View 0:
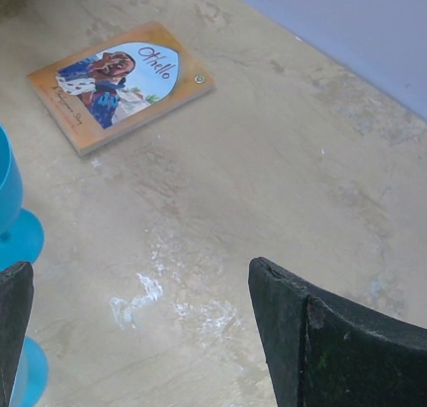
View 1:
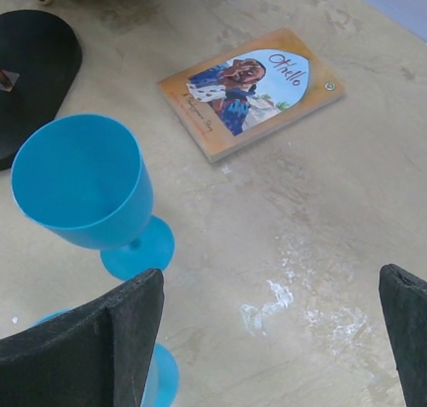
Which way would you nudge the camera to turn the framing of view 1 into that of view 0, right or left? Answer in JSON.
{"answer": "right"}
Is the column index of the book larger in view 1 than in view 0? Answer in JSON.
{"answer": "yes"}
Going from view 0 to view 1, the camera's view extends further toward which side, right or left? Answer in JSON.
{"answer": "left"}
